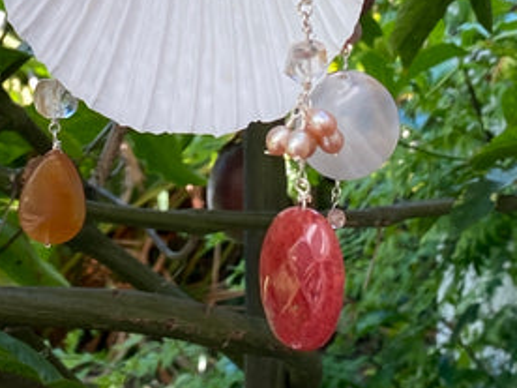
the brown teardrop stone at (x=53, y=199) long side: 0.029 m
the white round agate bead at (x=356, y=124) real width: 0.030 m
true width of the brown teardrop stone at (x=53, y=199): 0.020 m
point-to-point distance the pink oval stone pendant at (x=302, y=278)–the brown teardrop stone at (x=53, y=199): 0.119 m
